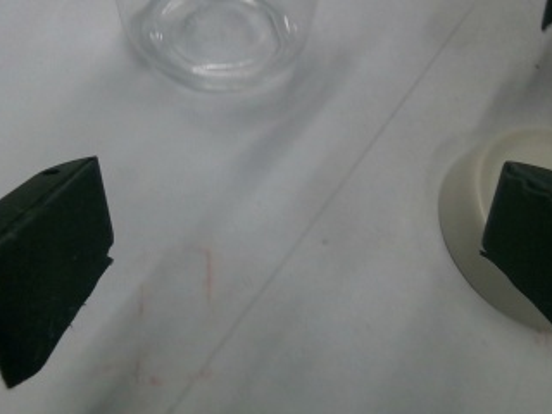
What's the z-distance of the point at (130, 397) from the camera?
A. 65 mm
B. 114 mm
B
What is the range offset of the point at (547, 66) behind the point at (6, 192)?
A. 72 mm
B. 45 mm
A
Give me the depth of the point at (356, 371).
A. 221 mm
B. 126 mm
B
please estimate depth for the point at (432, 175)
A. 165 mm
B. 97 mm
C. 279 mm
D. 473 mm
A
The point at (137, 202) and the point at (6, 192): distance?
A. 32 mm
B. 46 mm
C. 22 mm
B
